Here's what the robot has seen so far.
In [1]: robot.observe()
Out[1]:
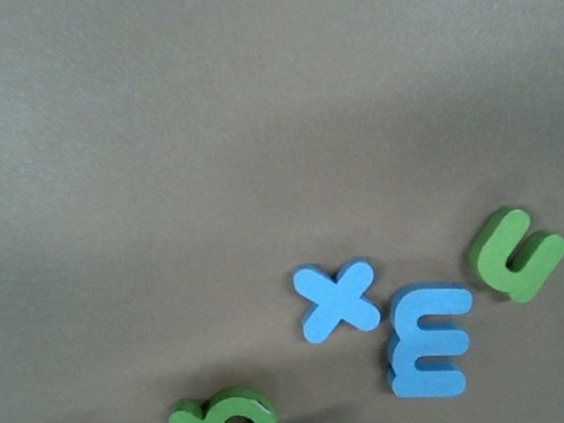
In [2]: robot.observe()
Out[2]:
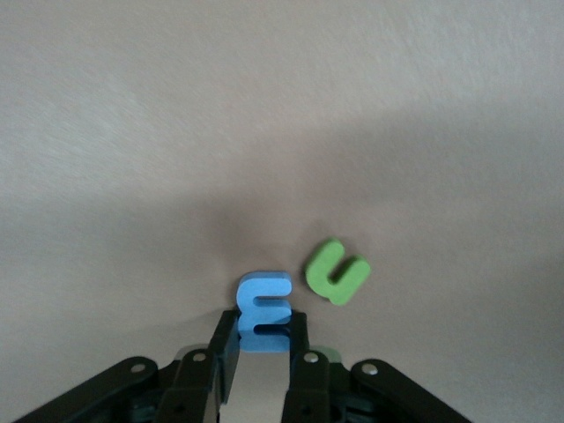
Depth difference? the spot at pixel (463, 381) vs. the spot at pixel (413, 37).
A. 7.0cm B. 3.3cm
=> B
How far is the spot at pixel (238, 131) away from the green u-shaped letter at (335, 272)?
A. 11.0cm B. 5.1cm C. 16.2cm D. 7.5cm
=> D
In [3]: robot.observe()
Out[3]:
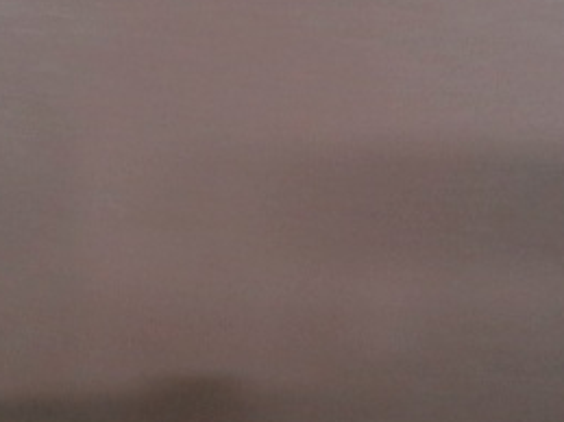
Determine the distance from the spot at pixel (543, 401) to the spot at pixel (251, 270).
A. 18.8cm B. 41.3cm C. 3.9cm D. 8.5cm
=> D
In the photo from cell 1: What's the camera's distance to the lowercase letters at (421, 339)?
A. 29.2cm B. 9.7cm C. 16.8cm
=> C
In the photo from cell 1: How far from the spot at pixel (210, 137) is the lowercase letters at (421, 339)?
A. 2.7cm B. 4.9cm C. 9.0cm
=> C
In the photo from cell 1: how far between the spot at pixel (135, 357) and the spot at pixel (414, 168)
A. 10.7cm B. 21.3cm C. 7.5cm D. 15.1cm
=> A
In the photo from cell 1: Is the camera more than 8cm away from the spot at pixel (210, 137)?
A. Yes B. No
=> A
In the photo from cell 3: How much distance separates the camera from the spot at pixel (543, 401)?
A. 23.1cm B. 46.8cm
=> A
